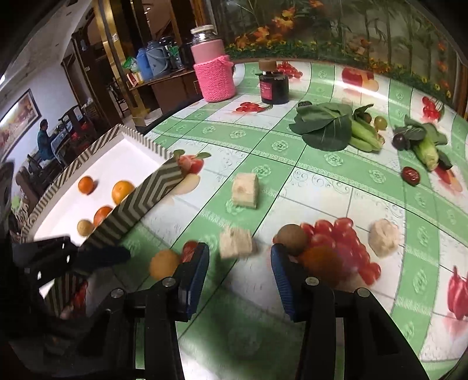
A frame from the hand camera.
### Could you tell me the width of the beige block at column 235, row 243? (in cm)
2.3 cm.

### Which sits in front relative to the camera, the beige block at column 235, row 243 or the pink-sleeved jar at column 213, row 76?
The beige block.

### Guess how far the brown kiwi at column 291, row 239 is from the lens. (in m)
0.119 m.

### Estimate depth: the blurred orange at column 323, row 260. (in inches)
4.1 in.

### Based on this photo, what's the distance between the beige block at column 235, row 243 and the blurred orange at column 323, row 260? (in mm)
60 mm.

